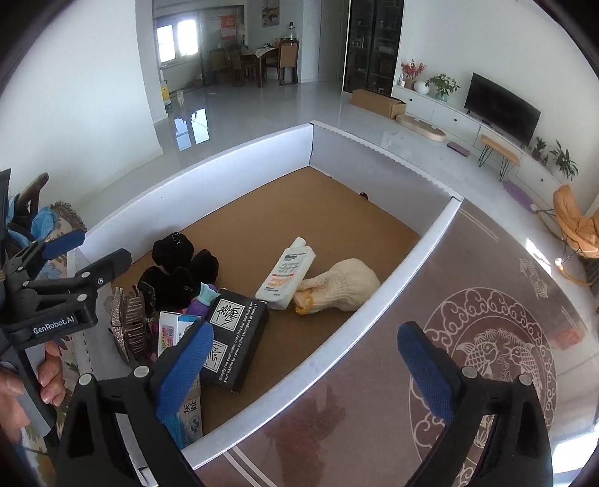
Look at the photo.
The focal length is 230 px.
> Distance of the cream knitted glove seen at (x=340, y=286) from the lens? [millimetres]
Somewhere near 244 millimetres.
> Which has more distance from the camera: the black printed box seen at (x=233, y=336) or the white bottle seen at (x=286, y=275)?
The white bottle is the more distant one.
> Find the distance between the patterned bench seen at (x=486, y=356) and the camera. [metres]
Somewhere near 0.228 metres.
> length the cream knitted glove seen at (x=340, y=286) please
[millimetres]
It comes to about 97 millimetres.
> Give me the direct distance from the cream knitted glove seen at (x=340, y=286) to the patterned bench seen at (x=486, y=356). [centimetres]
The distance is about 24.6 centimetres.
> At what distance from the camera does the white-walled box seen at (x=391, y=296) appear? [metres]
Somewhere near 0.174 metres.
